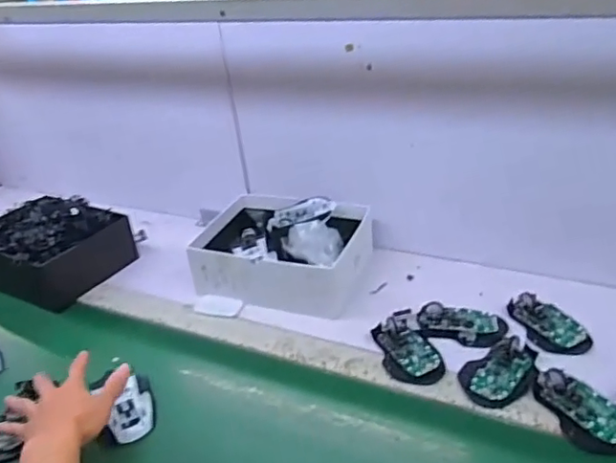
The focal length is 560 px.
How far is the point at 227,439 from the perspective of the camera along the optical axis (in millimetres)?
630

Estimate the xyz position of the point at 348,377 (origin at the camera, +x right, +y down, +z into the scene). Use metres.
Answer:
(0.051, 0.181, 0.693)

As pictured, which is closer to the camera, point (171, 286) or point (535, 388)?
point (535, 388)

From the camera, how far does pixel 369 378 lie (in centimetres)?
69.3

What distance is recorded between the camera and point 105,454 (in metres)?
0.62

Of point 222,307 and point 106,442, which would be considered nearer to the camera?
point 106,442

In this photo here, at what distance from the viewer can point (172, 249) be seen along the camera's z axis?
3.308ft

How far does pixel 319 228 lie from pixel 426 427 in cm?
31.1

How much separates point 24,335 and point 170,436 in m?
0.35

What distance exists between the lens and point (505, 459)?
58.6 centimetres

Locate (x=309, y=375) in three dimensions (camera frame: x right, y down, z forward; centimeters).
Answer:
(0.2, 18.1, 70.0)

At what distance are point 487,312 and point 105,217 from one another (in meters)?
0.63

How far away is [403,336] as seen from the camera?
2.386 ft

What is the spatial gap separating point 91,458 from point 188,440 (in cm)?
10.5

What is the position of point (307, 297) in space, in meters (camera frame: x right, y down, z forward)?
(-0.001, 0.094, 0.786)

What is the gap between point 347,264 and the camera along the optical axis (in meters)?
0.79

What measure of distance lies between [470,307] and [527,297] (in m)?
0.08

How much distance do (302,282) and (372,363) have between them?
14.9 centimetres

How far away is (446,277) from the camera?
87.1cm

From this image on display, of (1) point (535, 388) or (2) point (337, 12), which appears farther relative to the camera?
(2) point (337, 12)

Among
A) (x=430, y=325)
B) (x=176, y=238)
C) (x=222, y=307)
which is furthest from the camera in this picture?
(x=176, y=238)

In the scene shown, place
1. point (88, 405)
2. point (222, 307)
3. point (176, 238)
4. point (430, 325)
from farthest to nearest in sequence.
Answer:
point (176, 238), point (222, 307), point (430, 325), point (88, 405)

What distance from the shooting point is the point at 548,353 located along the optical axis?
0.69m
